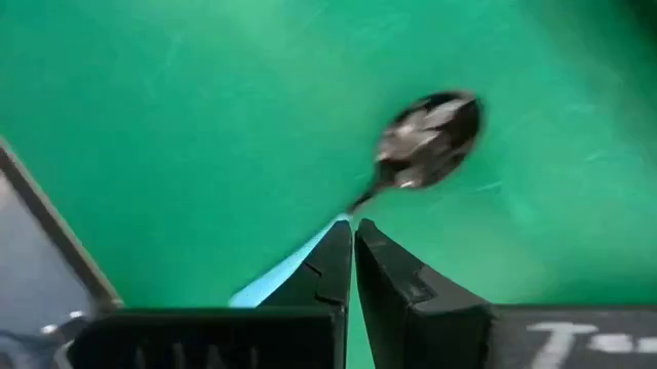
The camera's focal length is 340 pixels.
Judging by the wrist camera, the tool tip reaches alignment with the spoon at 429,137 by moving up.
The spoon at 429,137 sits 174 mm from the camera.
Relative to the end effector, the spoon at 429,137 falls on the right.
